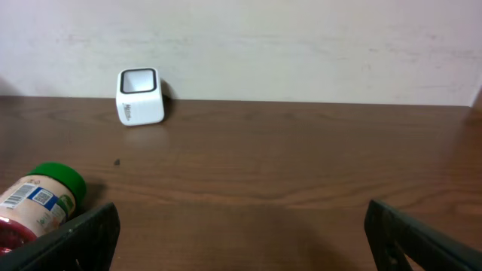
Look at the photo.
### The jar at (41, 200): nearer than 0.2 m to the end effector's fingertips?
no

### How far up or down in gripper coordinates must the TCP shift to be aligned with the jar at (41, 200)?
down: 0.092 m

